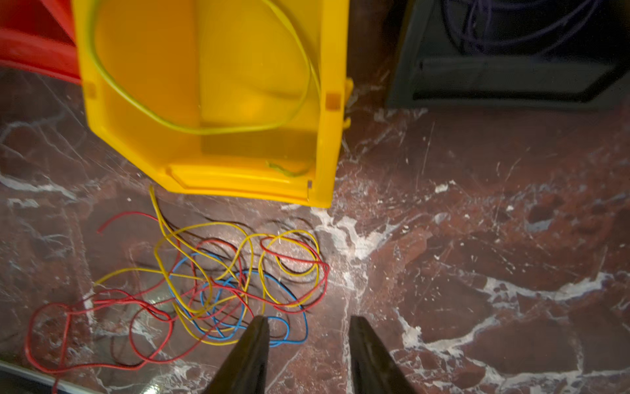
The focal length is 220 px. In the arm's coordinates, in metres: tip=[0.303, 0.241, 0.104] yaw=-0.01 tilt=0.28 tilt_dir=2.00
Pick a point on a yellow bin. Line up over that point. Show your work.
Yellow bin: pixel (217, 88)
Spot straight below the gripper: (323, 236)
Gap right in the image: about -0.083 m
Gap up in the image: about 0.111 m
Image right, in the arm's axes = (cos(yaw), sin(yaw)) = (cos(-0.01), sin(-0.01)) = (1.000, -0.010)
Image up, in the arm's axes = (-sin(yaw), cos(yaw)) = (0.010, 1.000)
Move = gap right * image right + gap up * image up = -0.083 * (1.000, -0.010) + 0.111 * (0.010, 1.000) = (-0.082, 0.112) m
Goal = tip + move = (0.303, 0.241) + (-0.082, 0.112) = (0.221, 0.353) m
Length of the move = sqrt((-0.082)^2 + 0.112^2) = 0.139 m
Lined up already (within 0.02 m)? 0.139 >= 0.02, so no
